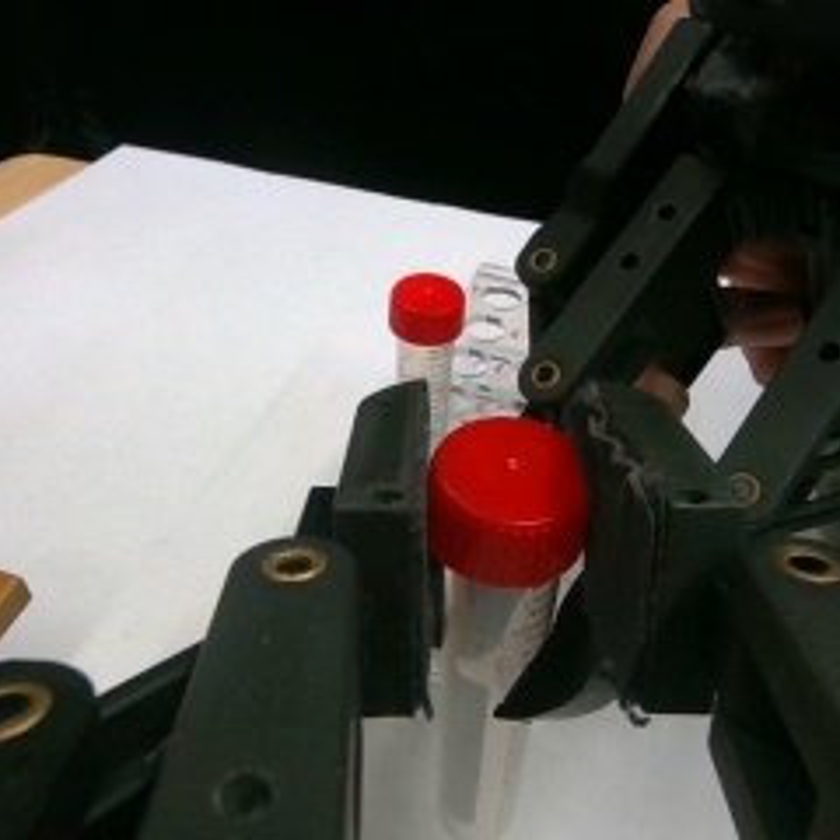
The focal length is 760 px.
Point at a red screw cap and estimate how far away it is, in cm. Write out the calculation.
Location: (509, 491)
Edge pixels: (507, 418), (507, 586)
Span in pixels = 586 − 418 = 168 px
Actual span ≈ 2.0 cm
Depth = focal length × actual span ÷ span in pixels = 760 × 2.0 ÷ 168 = 9.0 cm
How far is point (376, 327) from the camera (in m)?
0.419
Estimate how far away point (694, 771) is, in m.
0.240
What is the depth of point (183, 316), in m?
0.417
